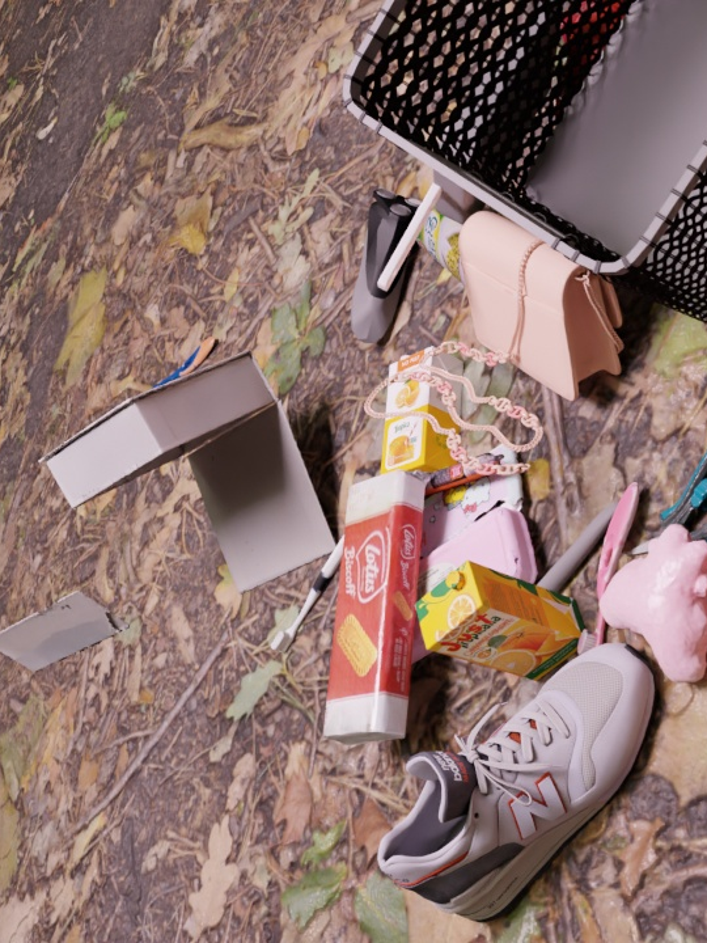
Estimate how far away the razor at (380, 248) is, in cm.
120.6
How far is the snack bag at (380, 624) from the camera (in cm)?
99.5
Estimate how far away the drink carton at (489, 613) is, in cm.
87.9
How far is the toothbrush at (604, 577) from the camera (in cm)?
88.4
